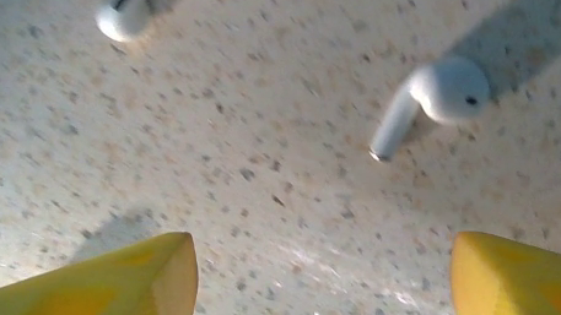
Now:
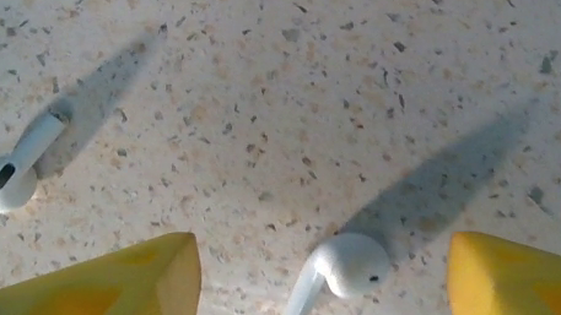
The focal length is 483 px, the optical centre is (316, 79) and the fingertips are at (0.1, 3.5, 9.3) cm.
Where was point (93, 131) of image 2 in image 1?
out of view
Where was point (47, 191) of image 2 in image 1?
[158, 27]
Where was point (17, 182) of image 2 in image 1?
[134, 7]
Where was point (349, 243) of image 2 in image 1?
[446, 63]
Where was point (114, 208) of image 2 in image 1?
[216, 42]
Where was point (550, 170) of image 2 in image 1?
out of view
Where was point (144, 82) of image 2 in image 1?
out of view
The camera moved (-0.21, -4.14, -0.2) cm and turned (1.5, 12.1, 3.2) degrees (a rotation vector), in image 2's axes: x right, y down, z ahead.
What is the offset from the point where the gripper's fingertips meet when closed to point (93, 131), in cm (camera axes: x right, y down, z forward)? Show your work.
Match in image 1: out of view, so can't triangulate
Estimated depth ≈ 13.5 cm
Right of the camera = (x - centre x) × depth / focal length = (93 - 316) × 13.5 / 483 = -6.2 cm
Down from the camera = (y - centre y) × depth / focal length = (131 - 79) × 13.5 / 483 = 1.5 cm
Offset = (right, down, depth) - fingertips = (-6.2, 1.5, 13.5) - (0.1, 3.5, 9.3) = (-6.3, -2.0, 4.2) cm
Between the fingers? no
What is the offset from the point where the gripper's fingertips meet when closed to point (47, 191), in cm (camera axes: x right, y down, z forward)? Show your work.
Match in image 1: (158, 27)
Lens distortion: small
Corrected for the turn = (158, 27) rotated by (-1.5, -12.1, -3.2) degrees = (33, 48)
Disparity in y = 48 - 191 = -143 px
Pixels from centre = 48 - 79 = -31 px
Depth = (focal length × move down - pixels from centre × move ahead) / disparity = (483 × (-4.14) - (-31) × (-0.2)) / (-143) = (-1999.62 - 6.2) / (-143) = -2005.82 / (-143) = 14.0 cm
Right of the camera = (x - centre x) × depth / focal length = (47 - 316) × 14.0 / 483 = -7.8 cm
Down from the camera = (y - centre y) × depth / focal length = (191 - 79) × 14.0 / 483 = 3.2 cm
Offset = (right, down, depth) - fingertips = (-7.8, 3.2, 14.0) - (0.1, 3.5, 9.3) = (-7.9, -0.3, 4.7) cm
Between the fingers? no
